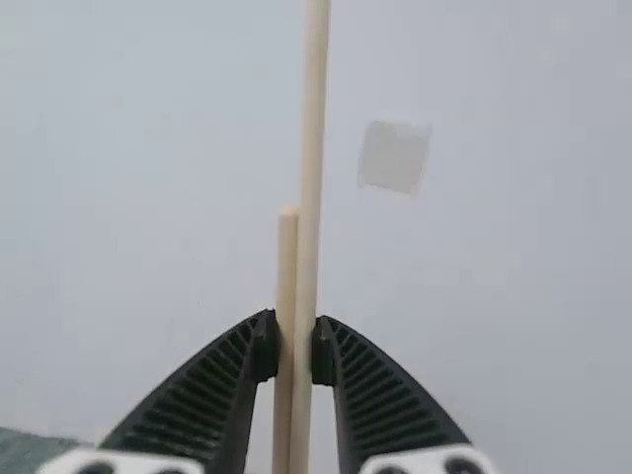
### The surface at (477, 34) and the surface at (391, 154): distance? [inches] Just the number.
4.8

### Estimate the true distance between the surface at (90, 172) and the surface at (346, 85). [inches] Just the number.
10.5

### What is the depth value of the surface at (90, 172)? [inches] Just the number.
17.6

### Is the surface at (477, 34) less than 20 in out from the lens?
yes

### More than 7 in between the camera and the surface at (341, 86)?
yes

